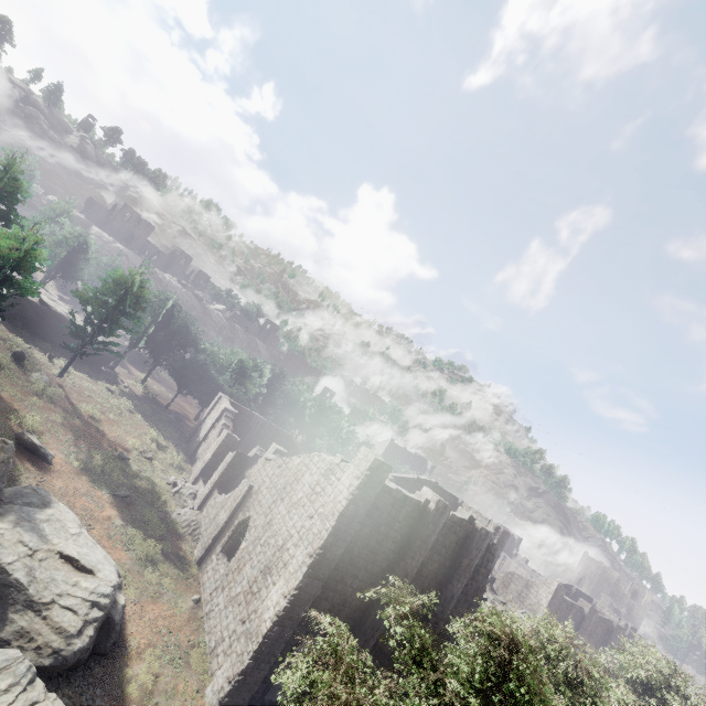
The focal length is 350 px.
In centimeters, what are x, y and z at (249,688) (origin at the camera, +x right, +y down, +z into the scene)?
(-446, 1451, 1525)

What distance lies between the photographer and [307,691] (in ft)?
37.0

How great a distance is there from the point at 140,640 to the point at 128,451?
16.5 metres

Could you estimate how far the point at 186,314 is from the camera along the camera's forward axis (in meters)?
47.5

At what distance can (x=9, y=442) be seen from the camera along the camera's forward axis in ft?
44.7

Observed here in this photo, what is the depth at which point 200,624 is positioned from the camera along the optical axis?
18875 millimetres

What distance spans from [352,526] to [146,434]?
26059mm

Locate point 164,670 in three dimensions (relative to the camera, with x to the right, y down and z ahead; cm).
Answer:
(-814, 1373, 1528)

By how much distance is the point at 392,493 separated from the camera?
1755 centimetres

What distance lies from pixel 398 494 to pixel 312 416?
61.2 meters

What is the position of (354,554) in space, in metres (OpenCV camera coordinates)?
(0.08, 9.76, 17.11)

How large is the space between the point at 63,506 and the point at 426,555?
717 inches

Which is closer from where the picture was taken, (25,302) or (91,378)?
(25,302)

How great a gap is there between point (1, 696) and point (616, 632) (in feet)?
165

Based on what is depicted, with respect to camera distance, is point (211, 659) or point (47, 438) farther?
point (47, 438)

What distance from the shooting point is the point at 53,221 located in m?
54.0

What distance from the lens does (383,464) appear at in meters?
16.5

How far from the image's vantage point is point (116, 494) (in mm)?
22922

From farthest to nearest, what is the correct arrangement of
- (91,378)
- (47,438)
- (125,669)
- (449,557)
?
(91,378)
(47,438)
(449,557)
(125,669)

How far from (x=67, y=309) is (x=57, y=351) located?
544cm

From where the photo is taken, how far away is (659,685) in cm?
1750

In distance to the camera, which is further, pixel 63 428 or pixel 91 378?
pixel 91 378

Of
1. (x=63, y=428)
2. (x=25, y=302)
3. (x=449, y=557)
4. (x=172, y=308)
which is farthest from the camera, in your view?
(x=172, y=308)
